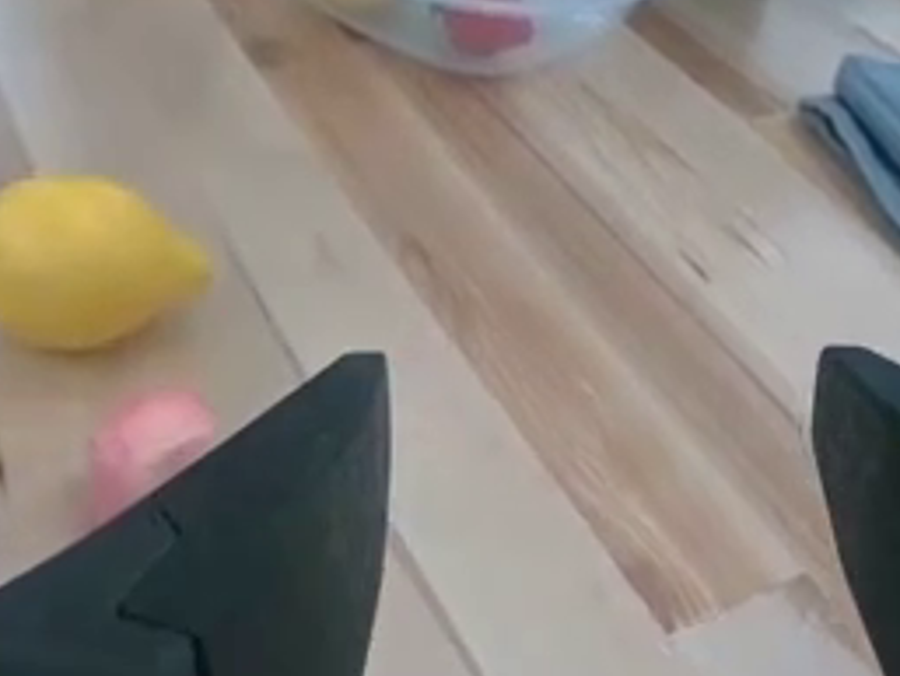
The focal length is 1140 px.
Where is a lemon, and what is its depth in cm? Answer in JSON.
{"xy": [68, 260], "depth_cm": 26.5}
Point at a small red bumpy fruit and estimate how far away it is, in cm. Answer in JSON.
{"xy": [488, 33], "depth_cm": 42.3}
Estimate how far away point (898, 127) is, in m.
0.428
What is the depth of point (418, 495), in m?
0.271
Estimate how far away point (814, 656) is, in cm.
25.5
